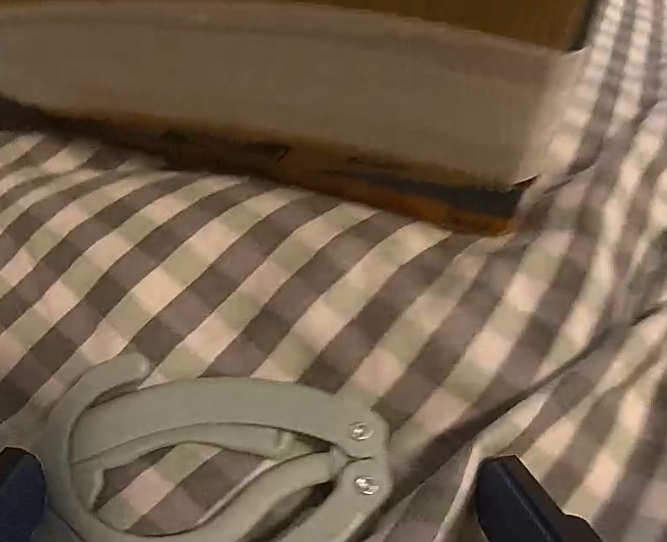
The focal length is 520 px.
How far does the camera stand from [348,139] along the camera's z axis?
0.131 meters

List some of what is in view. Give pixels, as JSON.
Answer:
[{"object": "pale green folding hanger", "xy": [213, 499]}]

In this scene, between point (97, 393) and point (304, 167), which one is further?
point (304, 167)

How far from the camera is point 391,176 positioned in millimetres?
139

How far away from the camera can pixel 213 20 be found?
4.26 inches

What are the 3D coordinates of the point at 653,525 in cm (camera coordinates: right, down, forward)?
(7.9, 5.8, 9.6)

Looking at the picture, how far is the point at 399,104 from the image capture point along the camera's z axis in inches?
4.62

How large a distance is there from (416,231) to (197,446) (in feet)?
0.262

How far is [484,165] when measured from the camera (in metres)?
0.126

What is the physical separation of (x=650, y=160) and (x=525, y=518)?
0.130 metres

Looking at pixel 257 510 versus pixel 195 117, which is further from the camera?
pixel 195 117

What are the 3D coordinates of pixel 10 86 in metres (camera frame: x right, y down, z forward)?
(-0.106, -0.065, 0.143)

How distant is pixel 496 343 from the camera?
123 millimetres

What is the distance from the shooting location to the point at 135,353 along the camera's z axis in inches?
4.57

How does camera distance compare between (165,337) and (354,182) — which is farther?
(354,182)

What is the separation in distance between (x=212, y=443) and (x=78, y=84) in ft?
0.358

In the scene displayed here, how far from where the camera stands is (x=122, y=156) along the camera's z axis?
156mm
